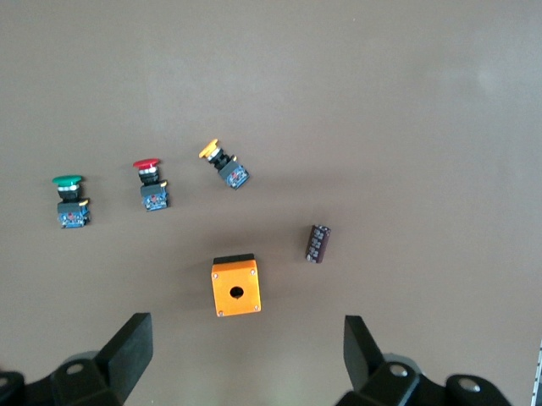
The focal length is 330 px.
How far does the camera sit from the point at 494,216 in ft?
2.038

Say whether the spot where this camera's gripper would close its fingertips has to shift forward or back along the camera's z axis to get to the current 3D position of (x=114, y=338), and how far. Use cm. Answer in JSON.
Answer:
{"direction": "back", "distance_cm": 3.8}

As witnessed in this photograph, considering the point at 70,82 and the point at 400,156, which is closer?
the point at 70,82

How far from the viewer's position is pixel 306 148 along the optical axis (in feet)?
1.794

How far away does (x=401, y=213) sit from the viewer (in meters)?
0.596

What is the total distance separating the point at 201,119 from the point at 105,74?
15.3 cm

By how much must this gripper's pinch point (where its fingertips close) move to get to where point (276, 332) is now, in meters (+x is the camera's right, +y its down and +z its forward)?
(0.017, 0.184, 0.456)

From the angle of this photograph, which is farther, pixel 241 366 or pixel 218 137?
pixel 241 366

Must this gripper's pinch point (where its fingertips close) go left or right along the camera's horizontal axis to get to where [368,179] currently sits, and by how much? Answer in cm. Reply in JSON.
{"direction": "right", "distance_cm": 17.8}

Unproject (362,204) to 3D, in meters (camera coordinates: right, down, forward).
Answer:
(0.158, 0.000, 0.582)

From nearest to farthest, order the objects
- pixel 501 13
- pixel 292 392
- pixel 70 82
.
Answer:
1. pixel 70 82
2. pixel 501 13
3. pixel 292 392

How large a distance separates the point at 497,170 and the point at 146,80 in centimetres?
62.7

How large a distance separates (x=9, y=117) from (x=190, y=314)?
0.420 m

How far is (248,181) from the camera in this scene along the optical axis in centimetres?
54.7

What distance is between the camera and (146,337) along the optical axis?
144mm

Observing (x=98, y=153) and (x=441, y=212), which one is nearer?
(x=98, y=153)

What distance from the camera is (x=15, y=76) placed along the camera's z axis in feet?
1.541

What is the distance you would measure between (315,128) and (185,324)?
415 mm

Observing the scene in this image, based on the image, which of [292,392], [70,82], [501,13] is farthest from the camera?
[292,392]

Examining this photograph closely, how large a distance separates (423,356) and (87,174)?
2.380 feet

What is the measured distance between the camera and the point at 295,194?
56.2cm

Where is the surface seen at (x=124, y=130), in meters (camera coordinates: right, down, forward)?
(-0.231, -0.114, 0.505)

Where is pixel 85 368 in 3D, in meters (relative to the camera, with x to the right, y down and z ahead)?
(-0.061, 0.054, 0.106)

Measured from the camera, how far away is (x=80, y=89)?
484mm

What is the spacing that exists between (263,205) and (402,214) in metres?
0.255

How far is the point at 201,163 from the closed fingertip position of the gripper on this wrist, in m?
0.402

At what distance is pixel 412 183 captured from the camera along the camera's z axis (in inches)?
23.02
